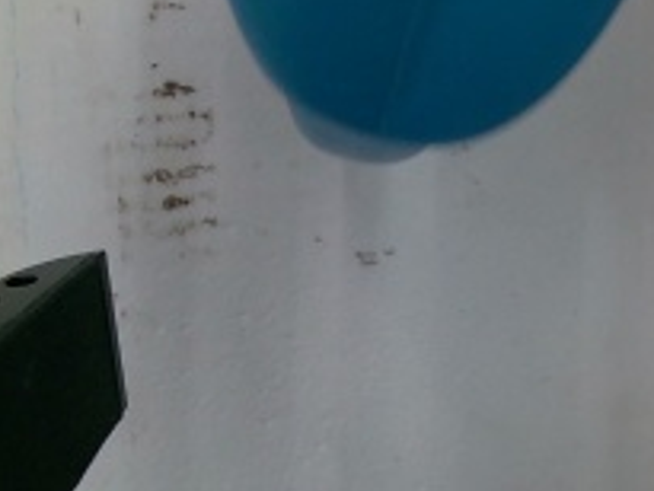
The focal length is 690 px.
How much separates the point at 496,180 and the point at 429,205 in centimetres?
2.9

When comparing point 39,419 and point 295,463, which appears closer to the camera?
point 39,419

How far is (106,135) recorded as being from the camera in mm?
282

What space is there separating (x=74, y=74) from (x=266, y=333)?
127 millimetres

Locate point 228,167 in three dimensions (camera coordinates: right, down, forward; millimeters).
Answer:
(-39, -31, 281)

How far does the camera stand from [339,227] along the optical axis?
280mm

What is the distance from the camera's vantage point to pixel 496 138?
0.914 feet

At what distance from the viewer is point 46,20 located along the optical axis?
28.3cm

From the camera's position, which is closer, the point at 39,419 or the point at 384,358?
the point at 39,419

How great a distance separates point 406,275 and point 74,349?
20.1 centimetres

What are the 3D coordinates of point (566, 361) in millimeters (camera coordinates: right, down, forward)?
(99, 48, 278)

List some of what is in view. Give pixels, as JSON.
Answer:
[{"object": "bottle", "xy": [429, 7]}]

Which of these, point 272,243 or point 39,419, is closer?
point 39,419

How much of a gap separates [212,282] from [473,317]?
0.349 feet

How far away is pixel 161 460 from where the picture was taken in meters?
0.28

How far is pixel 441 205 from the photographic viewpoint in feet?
0.92

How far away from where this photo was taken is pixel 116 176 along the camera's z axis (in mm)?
282

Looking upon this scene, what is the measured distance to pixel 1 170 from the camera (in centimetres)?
28.3
